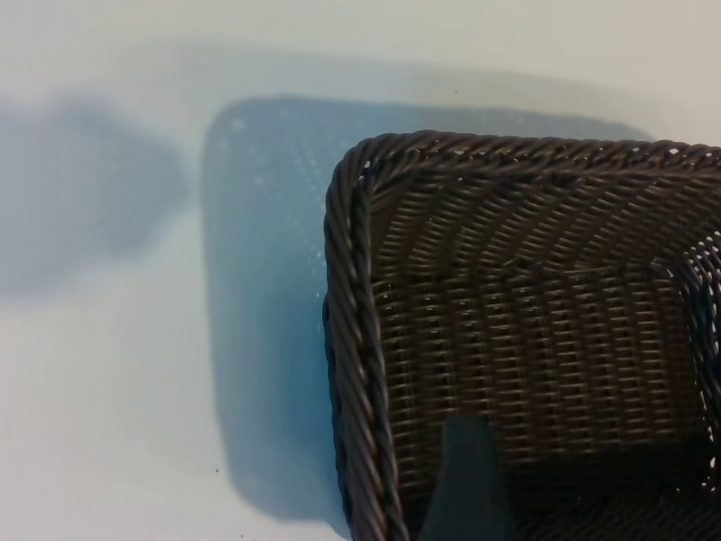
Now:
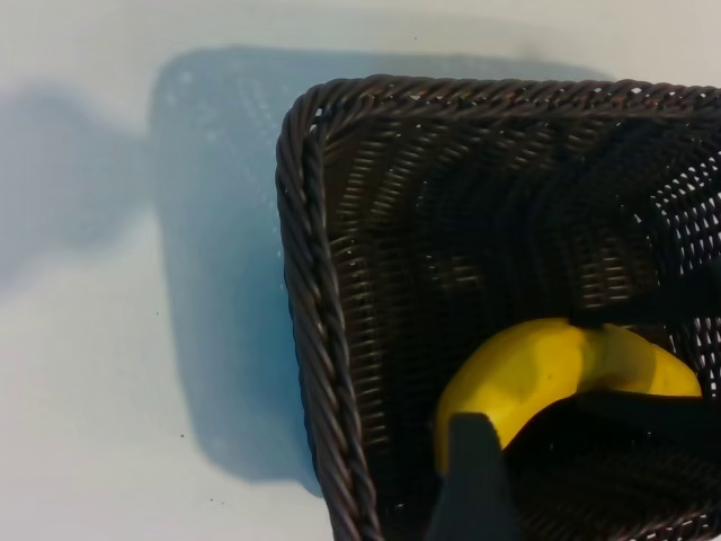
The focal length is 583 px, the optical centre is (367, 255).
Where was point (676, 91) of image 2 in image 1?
[713, 153]
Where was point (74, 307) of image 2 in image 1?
[123, 339]
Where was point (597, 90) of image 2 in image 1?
[635, 150]
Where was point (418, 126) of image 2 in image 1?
[460, 179]
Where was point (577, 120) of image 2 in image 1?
[614, 177]
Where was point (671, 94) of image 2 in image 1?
[708, 155]
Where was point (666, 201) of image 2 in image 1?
[699, 257]
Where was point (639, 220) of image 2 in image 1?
[671, 275]
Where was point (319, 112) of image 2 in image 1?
[367, 164]
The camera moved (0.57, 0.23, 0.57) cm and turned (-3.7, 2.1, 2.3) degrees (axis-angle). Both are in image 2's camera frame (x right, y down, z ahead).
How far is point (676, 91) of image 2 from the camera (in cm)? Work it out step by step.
In image 1: (713, 153)
Lens distortion: small
Without the rotation = (713, 153) rotated by (3.7, -2.1, -2.3) degrees = (684, 103)
Shift in y = 103 - 91 = 12 px
Pixels from centre = 103 - 255 = -152 px
Depth = (focal length · move down - pixels from centre · move ahead) / shift = (583 · 0.23 - (-152) · 0.57) / 12 = (134.09 - (-86.64)) / 12 = 220.73 / 12 = 18.4 cm
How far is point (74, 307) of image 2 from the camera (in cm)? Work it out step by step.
In image 1: (123, 339)
Lens distortion: small
Without the rotation = (123, 339) rotated by (3.7, -2.1, -2.3) degrees = (102, 312)
Shift in x = 102 - 74 = 28 px
Pixels from centre = 102 - 367 = -265 px
Depth = (focal length · move right - pixels from centre · move ahead) / shift = (583 · 0.57 - (-265) · 0.57) / 28 = (332.31 - (-151.05)) / 28 = 483.36 / 28 = 17.3 cm
